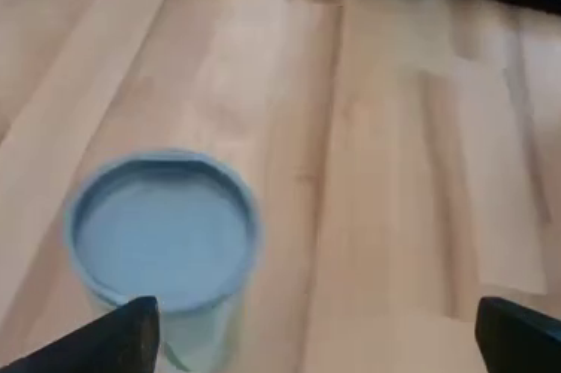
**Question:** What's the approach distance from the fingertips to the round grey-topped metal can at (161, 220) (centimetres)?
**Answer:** 6.3 cm forward.

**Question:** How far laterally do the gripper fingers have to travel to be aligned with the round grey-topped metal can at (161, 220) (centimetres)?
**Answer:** Probably 5.2 cm to the left.

